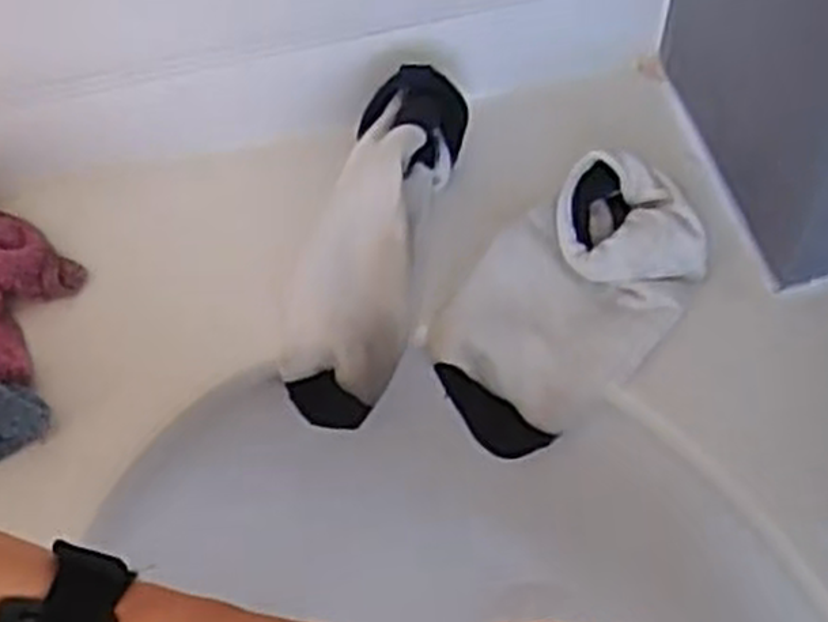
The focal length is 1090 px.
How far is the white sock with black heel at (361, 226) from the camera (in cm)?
53.7
